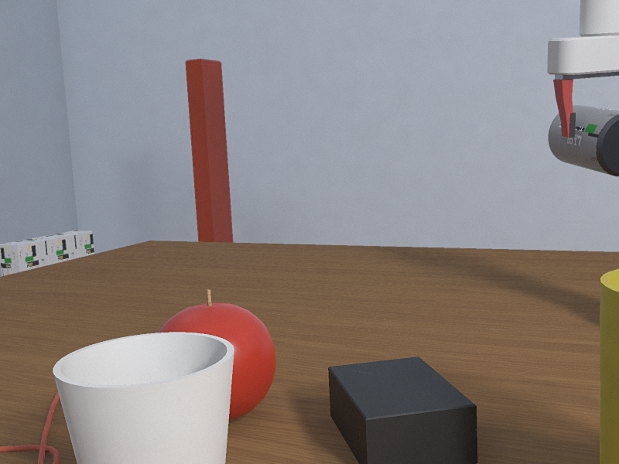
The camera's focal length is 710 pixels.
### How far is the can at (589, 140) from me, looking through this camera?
It's 32.0 in away.

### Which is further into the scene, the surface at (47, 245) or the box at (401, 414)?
The surface at (47, 245).

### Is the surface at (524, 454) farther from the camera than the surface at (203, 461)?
Yes.

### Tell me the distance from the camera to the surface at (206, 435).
I'd say 11.5 in.

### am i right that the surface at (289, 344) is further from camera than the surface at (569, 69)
No.

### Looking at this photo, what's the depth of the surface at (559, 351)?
Looks like 21.3 in.

